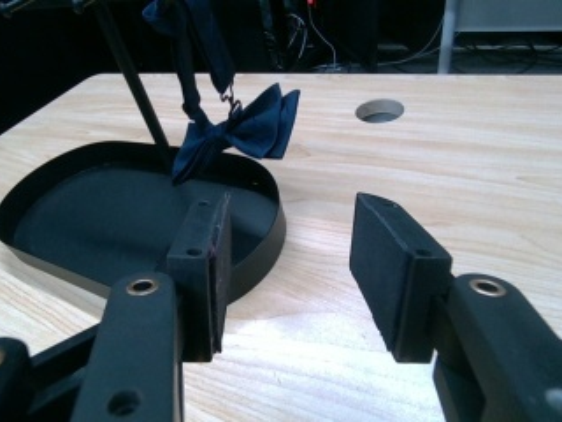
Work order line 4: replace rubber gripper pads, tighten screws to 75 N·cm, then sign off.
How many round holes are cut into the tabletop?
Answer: Just one
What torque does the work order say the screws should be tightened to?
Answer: The screws should be tightened to 75 N·cm.
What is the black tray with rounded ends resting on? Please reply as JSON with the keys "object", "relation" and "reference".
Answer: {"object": "black tray", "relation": "on", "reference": "wooden table"}
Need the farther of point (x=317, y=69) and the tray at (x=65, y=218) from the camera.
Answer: point (x=317, y=69)
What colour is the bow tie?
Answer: The bow tie is dark navy blue.
